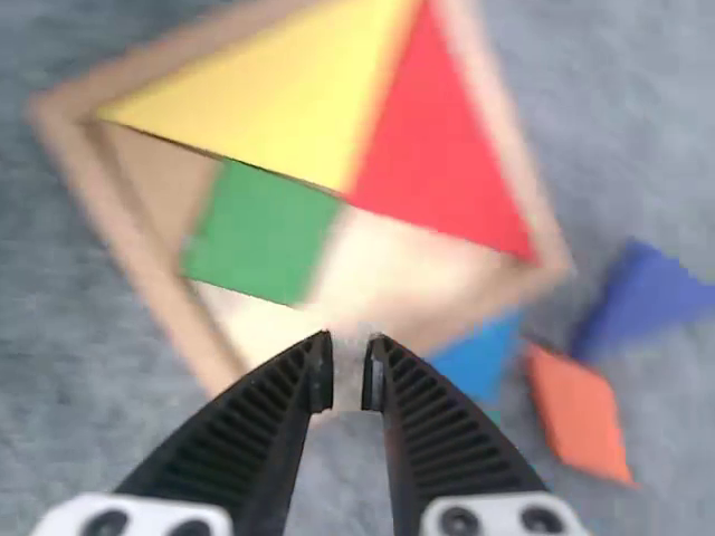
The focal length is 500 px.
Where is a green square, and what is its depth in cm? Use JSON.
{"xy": [257, 229], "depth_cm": 14.7}
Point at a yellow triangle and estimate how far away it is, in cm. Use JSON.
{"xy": [278, 99], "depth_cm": 14.2}
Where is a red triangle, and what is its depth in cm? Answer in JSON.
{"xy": [440, 168], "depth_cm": 15.5}
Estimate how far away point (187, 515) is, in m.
0.072
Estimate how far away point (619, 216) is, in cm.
17.9
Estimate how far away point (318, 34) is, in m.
0.141
